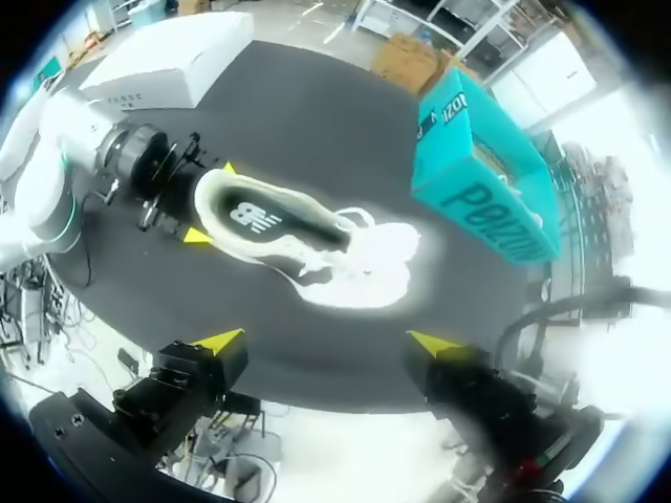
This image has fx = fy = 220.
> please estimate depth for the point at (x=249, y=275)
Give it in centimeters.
28.4 centimeters
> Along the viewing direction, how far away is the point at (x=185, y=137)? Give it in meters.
0.280 meters
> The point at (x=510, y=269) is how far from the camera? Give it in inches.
17.2 inches
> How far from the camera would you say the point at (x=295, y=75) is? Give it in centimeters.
34.8 centimeters
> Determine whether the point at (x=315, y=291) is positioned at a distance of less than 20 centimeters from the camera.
No
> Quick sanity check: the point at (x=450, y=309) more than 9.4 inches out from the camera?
Yes
